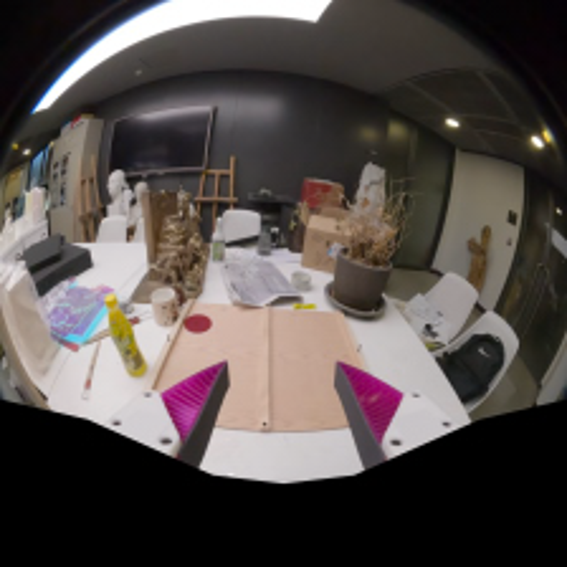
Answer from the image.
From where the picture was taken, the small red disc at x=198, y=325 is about 657 mm away.
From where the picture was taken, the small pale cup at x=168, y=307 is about 609 mm away.
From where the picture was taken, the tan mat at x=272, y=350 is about 614 mm away.
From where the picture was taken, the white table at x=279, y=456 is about 335 mm away.
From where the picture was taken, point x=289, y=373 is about 546 mm away.
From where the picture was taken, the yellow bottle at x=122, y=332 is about 378 mm away.
